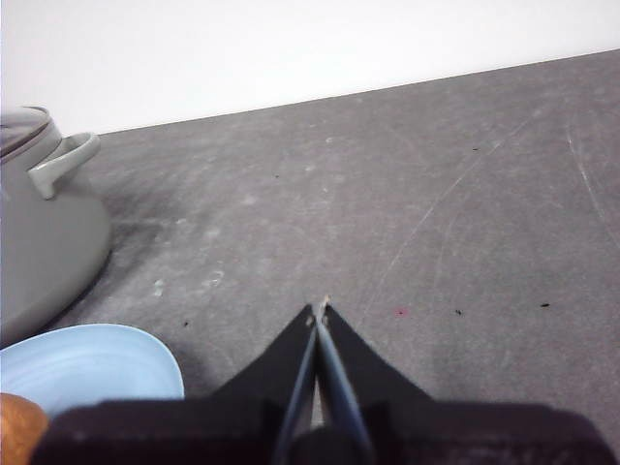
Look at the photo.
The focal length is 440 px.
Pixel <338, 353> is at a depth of 0.097 m.
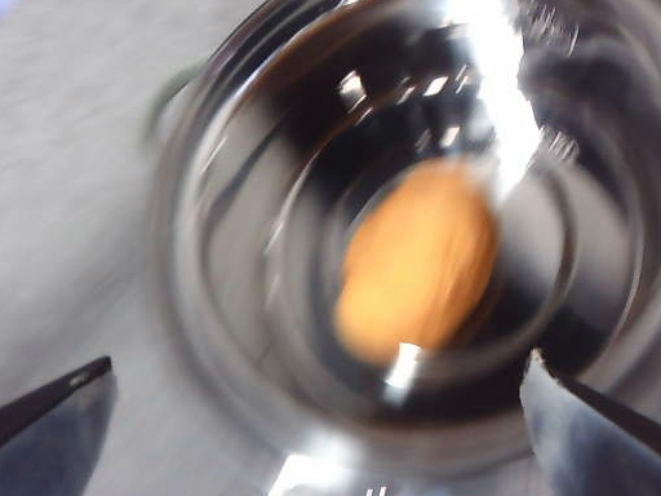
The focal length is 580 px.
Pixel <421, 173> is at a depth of 0.271 m.
